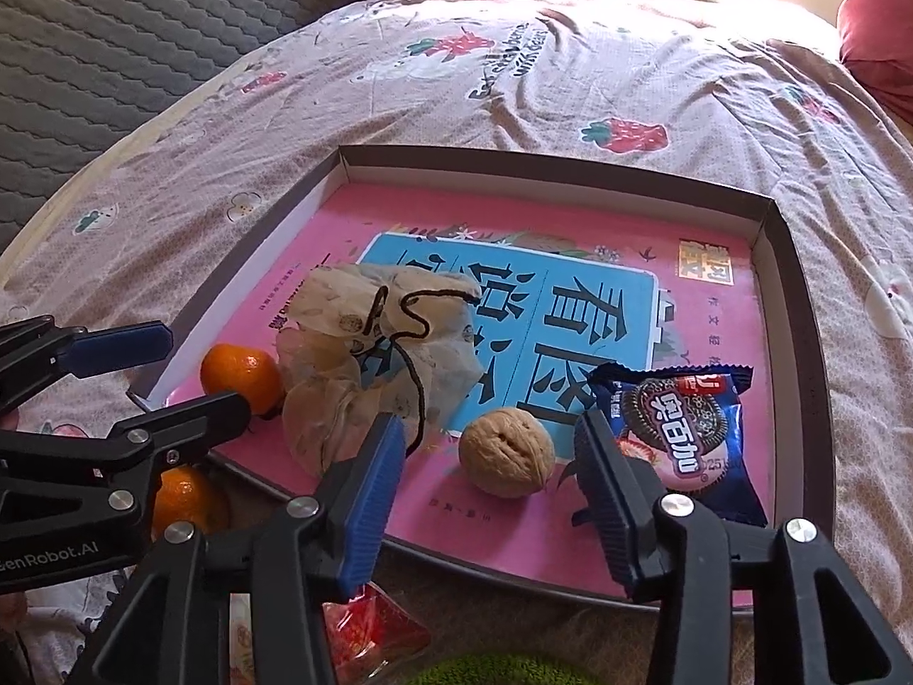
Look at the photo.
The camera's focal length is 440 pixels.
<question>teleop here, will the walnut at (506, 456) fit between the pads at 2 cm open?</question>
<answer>No</answer>
